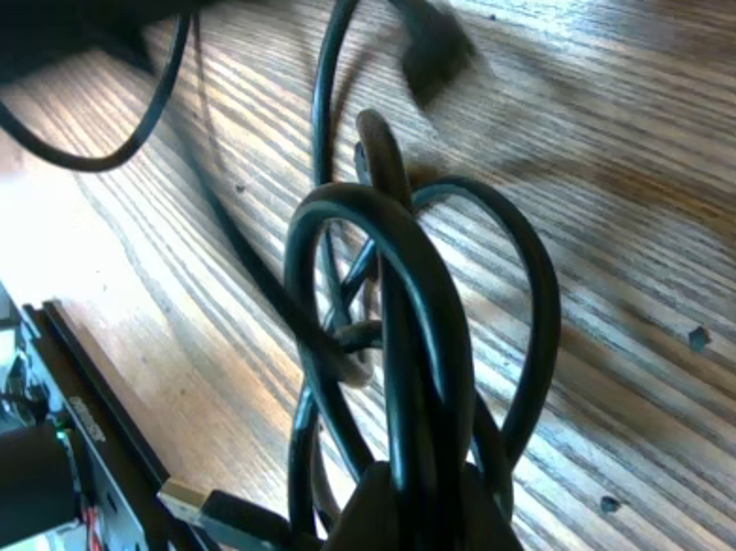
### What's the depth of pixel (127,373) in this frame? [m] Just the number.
0.381

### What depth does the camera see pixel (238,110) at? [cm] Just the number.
24.5

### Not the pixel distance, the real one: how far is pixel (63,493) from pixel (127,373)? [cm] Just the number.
7.2

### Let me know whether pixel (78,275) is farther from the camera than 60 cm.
Nope

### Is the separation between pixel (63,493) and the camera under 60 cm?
Yep

